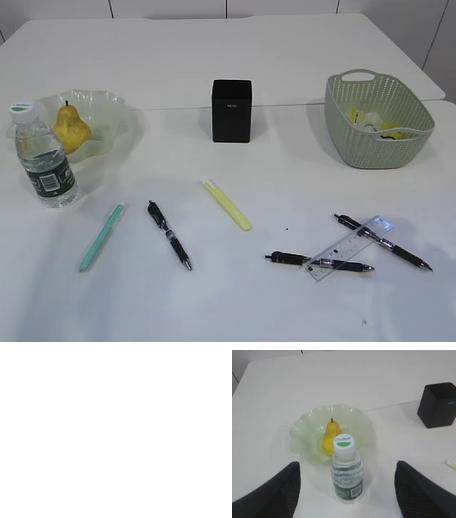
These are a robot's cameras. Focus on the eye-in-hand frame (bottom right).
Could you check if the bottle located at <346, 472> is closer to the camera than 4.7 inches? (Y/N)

N.

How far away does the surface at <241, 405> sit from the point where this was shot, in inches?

Its depth is about 25.7 inches.

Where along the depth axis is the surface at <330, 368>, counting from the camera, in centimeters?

It's about 81.6 centimeters away.

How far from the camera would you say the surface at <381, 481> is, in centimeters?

I'd estimate 39.3 centimeters.

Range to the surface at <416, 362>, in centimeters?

About 78.7 centimeters.

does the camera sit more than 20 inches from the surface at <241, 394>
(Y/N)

Y.

